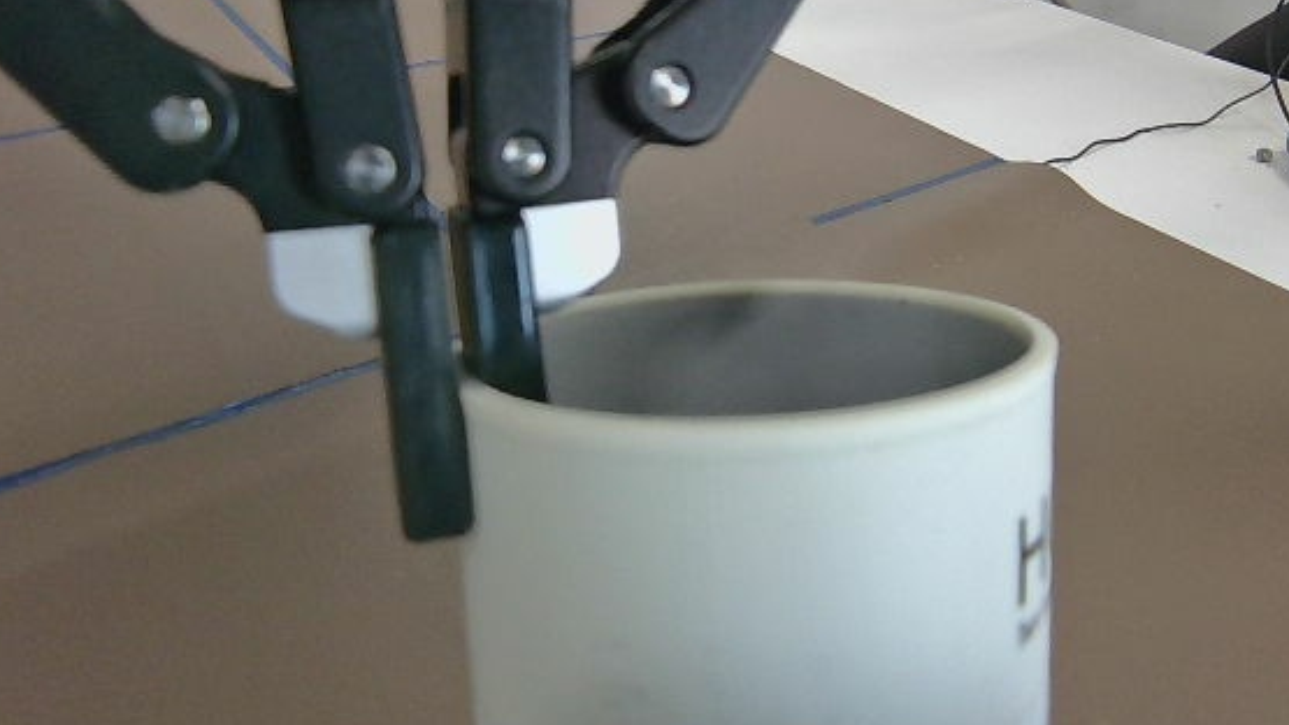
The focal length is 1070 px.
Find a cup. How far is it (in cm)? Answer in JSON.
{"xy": [760, 544], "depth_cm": 11.1}
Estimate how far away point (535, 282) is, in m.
0.13
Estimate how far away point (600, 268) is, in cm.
13.6
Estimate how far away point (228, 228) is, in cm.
67.7
